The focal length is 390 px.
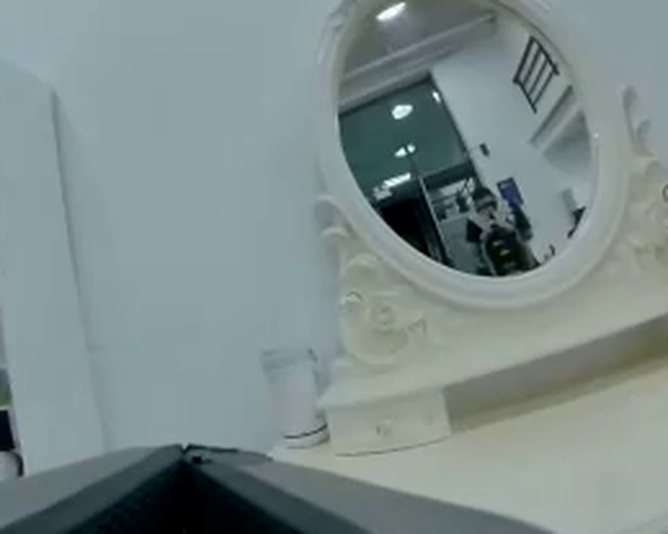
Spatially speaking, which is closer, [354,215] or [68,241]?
[354,215]

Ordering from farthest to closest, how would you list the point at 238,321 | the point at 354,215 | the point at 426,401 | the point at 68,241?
1. the point at 68,241
2. the point at 238,321
3. the point at 354,215
4. the point at 426,401

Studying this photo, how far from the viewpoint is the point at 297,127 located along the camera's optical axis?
0.804m

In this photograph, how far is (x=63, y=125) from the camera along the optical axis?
930mm

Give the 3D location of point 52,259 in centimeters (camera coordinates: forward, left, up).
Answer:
(81.2, 70.7, 1.7)

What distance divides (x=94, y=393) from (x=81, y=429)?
0.105m

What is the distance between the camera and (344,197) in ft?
2.324

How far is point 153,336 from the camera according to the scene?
32.81 inches

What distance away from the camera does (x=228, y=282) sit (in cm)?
81.2

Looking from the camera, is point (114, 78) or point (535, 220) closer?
point (535, 220)

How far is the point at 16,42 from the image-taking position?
1.012 meters

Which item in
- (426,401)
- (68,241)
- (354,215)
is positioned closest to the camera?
(426,401)

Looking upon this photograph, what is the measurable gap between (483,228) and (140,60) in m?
0.931

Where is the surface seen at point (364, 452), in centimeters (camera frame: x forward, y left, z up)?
(57.4, -5.7, -27.3)

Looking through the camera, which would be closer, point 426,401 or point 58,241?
point 426,401

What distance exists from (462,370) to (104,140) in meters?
0.987

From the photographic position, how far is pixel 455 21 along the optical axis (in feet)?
2.467

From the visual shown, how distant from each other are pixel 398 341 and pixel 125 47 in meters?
1.040

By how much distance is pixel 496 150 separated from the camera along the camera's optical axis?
0.732m

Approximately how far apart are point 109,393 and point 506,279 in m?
0.904

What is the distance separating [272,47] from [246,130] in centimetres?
20.8

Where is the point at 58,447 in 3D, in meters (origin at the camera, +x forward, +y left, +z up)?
(0.676, 0.586, -0.430)

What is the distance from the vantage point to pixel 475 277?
0.669 meters
